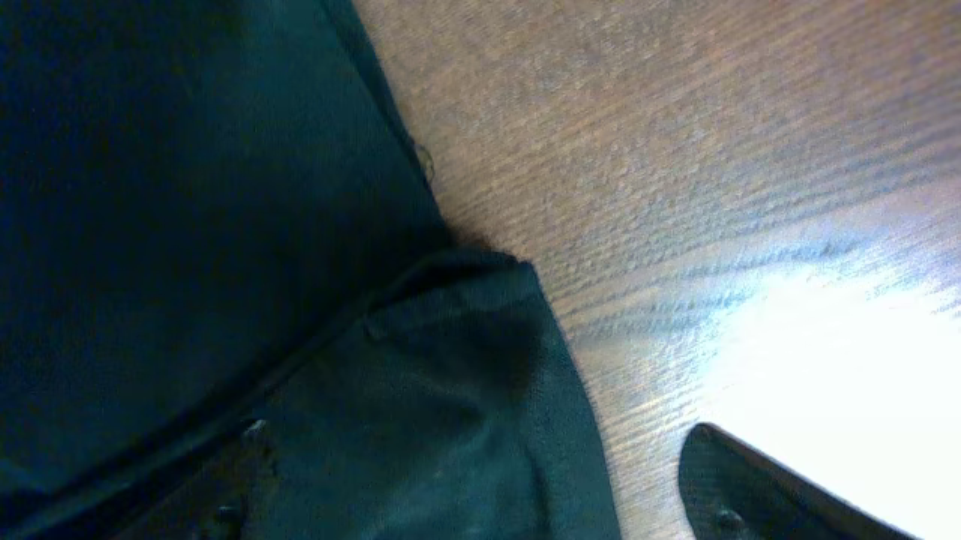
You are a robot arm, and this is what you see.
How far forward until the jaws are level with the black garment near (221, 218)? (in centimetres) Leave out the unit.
8.5

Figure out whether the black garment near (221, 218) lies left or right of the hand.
left

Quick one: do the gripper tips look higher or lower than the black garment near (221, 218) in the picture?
lower

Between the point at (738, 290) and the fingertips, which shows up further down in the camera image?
the fingertips

